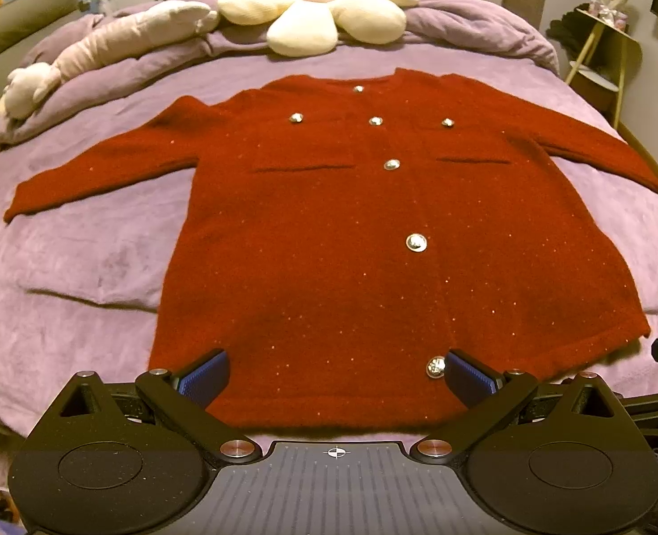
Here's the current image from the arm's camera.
How far into the scene is pixel (x=335, y=256), counting from the camera? No need to be exact. Answer: By my estimate, pixel (x=335, y=256) is 0.28m from the camera.
Which one is more in the foreground, pixel (x=347, y=282) or pixel (x=380, y=385)? Answer: Looking at pixel (x=347, y=282) and pixel (x=380, y=385), the camera sits closer to pixel (x=380, y=385).
Compared with pixel (x=293, y=310), is pixel (x=286, y=417) closer to the camera? Answer: yes
